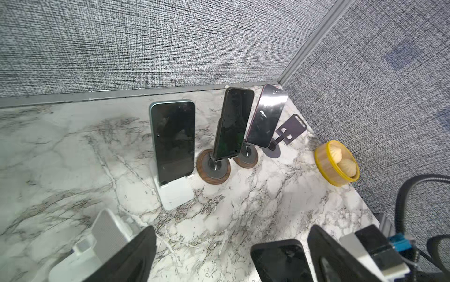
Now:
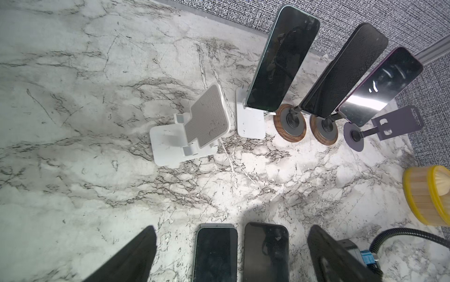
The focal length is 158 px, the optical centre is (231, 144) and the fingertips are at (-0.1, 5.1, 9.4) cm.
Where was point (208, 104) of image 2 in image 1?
[106, 228]
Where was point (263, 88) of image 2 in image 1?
[170, 160]
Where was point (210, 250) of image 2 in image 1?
out of view
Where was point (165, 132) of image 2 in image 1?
[73, 264]
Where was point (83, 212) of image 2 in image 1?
out of view
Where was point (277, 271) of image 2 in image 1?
out of view
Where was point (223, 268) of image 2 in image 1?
out of view
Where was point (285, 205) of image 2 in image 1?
[234, 248]
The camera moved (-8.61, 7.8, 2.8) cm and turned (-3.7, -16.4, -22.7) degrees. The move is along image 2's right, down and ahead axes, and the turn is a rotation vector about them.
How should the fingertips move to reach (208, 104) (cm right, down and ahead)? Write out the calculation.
Same point in image 1: (106, 228)
Lens distortion: small, but non-square pixels can throw off triangulation
Estimated depth: about 20.9 cm
Right of the camera: about -3.0 cm
Down from the camera: about -5.0 cm
From the fingertips = (right, down, depth) - fingertips = (-3.0, -5.0, 20.9) - (-0.1, 5.1, 9.4) = (-2.9, -10.1, 11.5) cm
Between the fingers? no
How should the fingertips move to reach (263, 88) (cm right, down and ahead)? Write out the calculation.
Same point in image 1: (170, 160)
Lens distortion: small, but non-square pixels can throw off triangulation
Estimated depth: about 27.8 cm
Right of the camera: about 5.7 cm
Down from the camera: about -9.3 cm
From the fingertips = (right, down, depth) - fingertips = (5.7, -9.3, 27.8) - (-0.1, 5.1, 9.4) = (5.8, -14.4, 18.4) cm
Between the fingers? no
